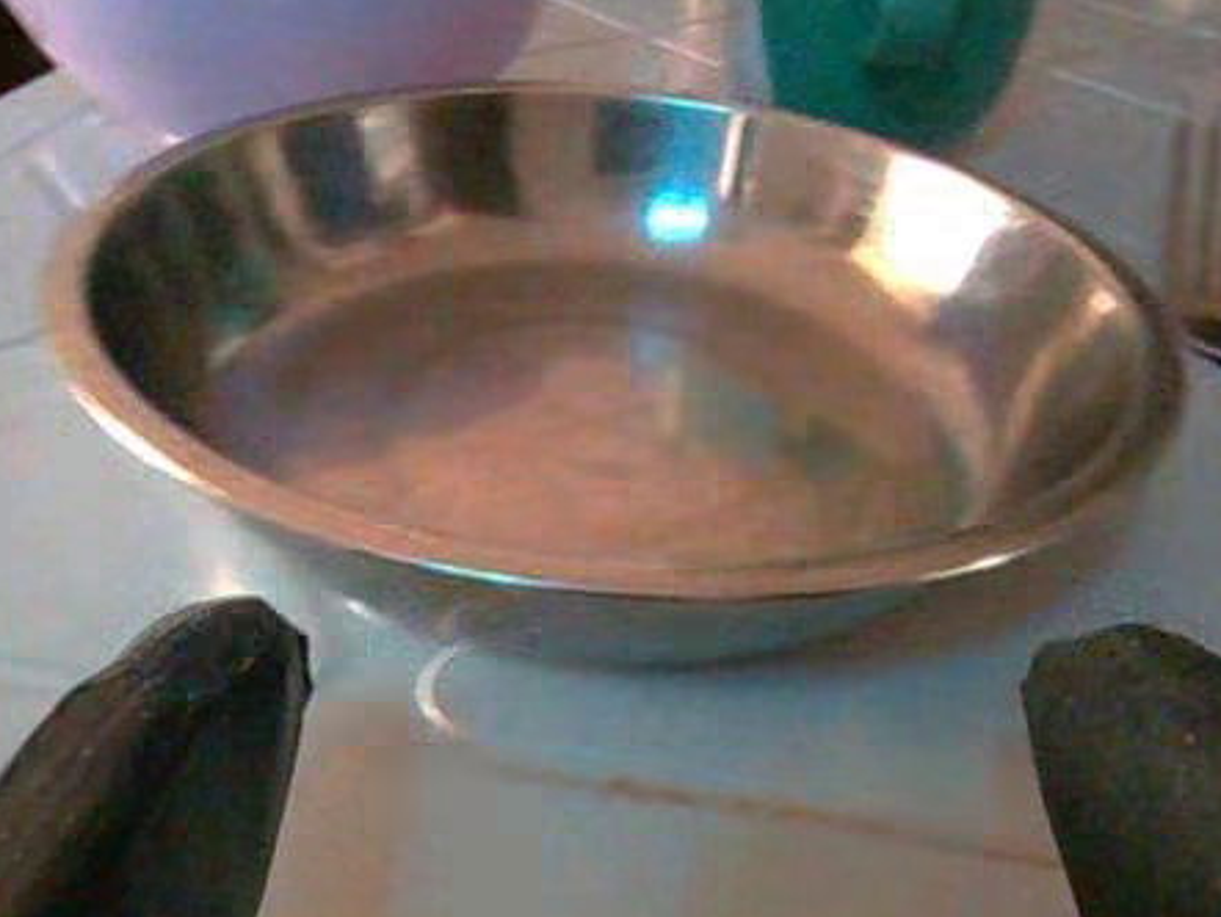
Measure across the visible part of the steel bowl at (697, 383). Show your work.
Actual span ≈ 14.4 cm
Edge pixels: (52, 327), (1175, 425)
Apparent span = √((1175 - 52)² + (425 - 327)²) = 1127 px
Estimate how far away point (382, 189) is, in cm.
21.4
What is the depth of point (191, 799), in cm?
7.3
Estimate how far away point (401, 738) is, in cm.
13.6
